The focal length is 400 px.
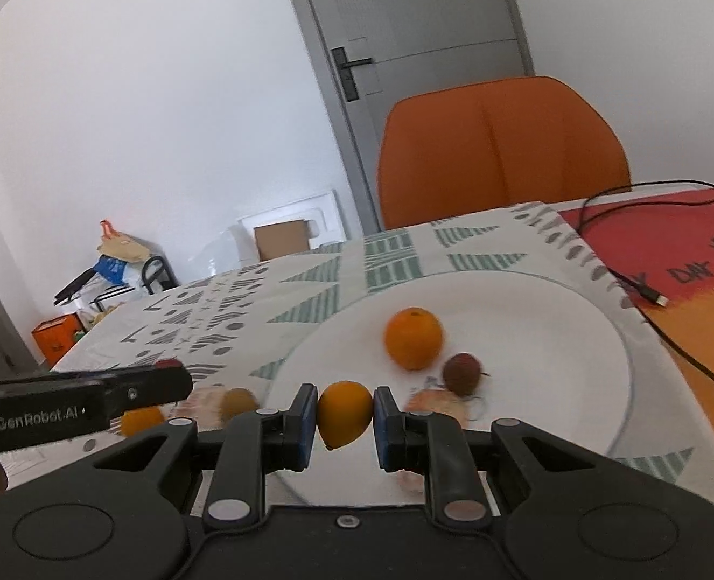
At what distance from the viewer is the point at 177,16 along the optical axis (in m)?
1.350

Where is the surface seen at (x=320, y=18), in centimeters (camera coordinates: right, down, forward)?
(-14.3, -110.6, 136.6)

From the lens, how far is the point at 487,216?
481 mm

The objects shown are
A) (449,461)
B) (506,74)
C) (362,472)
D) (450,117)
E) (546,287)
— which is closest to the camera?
(449,461)

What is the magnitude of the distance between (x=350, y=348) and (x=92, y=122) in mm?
2043

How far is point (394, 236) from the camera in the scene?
1.646 ft

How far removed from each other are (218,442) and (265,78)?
172.3 centimetres

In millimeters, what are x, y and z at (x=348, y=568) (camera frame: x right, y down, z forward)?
(-1, 37, 44)

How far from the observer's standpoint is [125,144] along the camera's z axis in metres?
1.632

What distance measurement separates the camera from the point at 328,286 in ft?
1.396

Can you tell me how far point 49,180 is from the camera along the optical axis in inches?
67.17

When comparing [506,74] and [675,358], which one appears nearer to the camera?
[675,358]

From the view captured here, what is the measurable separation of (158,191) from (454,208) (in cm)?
158.1

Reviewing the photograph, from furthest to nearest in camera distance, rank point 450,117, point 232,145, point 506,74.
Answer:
point 232,145 → point 506,74 → point 450,117

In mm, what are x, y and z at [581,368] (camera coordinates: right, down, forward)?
(126, 43, 199)

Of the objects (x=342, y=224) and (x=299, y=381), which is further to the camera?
(x=342, y=224)

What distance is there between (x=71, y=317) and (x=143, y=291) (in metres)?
0.696

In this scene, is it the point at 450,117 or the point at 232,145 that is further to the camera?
the point at 232,145

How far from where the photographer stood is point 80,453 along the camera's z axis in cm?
28.1

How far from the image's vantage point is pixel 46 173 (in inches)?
66.30

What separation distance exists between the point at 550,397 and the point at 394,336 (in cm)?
10.9

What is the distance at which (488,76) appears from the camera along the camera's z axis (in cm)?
143.8

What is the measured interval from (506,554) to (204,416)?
271 millimetres
